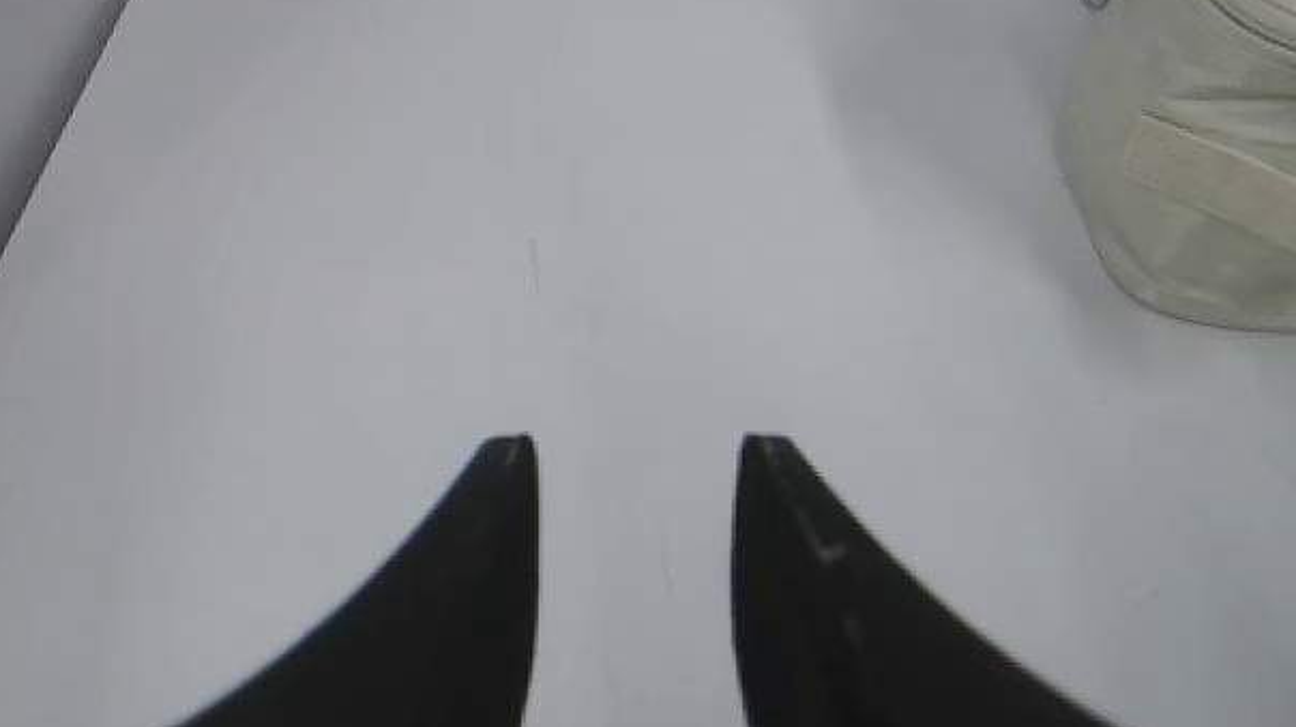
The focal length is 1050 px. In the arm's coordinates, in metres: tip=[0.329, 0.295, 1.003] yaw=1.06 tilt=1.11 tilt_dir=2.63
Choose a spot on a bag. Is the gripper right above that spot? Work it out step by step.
Bag: at (1189, 129)
Spot straight below the gripper: below the image
Error right in the image ≈ 0.216 m
Error up in the image ≈ 0.246 m
Image right, in the arm's axes = (cos(yaw), sin(yaw)) = (cos(1.06), sin(1.06)) = (0.489, 0.872)
Image up, in the arm's axes = (-sin(yaw), cos(yaw)) = (-0.872, 0.489)
Move = error right * image right + error up * image up = 0.216 * (0.489, 0.872) + 0.246 * (-0.872, 0.489) = (-0.109, 0.309) m
New position = tip + move = (0.329, 0.295) + (-0.109, 0.309) = (0.220, 0.604) m
Length of the move = sqrt((-0.109)^2 + 0.309^2) = 0.328 m
Lined up (within 0.02 m)? 0.328 >= 0.02, so no
